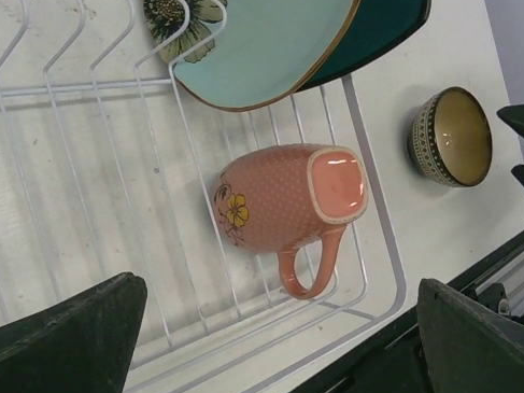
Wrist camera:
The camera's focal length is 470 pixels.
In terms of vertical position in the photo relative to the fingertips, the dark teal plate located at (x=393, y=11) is further up.
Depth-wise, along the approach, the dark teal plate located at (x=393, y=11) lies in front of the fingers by 0.207 m.
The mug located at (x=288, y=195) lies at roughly 0.295 m from the camera.
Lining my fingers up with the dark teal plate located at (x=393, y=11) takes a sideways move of 0.064 m to the right.
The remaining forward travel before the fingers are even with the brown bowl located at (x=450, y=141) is 0.335 m.
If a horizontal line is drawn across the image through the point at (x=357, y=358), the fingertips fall above it.
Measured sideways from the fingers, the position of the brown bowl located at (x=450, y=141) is 0.178 m to the right.
